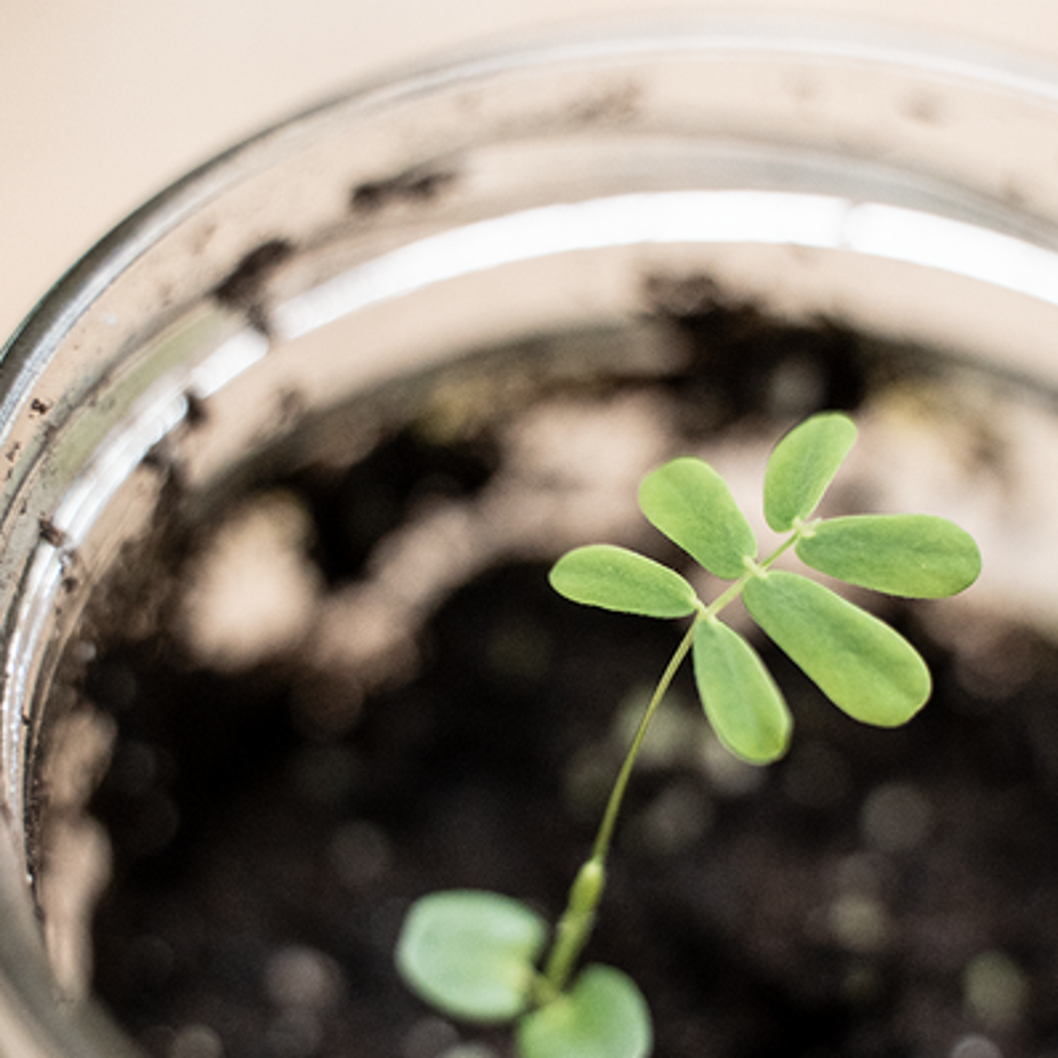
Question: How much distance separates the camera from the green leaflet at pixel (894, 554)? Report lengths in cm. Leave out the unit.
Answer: 11.6

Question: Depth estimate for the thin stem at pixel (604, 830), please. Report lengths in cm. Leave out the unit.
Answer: 11.8

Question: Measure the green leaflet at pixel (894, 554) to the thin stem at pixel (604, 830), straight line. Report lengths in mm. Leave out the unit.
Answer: 16

